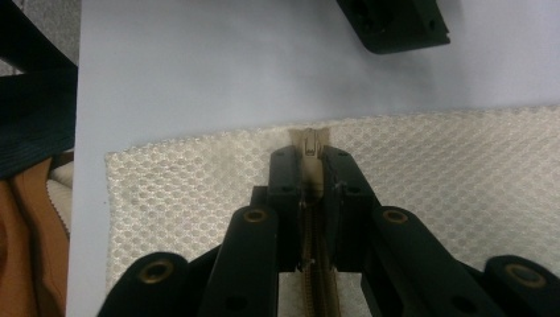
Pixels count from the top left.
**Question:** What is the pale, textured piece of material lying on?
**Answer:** A white table

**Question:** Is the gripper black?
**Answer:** Yes, the gripper is black.

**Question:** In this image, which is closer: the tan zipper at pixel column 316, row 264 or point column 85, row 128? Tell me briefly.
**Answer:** The tan zipper at pixel column 316, row 264 sits closer.

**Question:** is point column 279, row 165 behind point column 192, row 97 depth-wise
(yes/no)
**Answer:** No.

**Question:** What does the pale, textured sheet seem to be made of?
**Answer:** Textured or mesh fabric

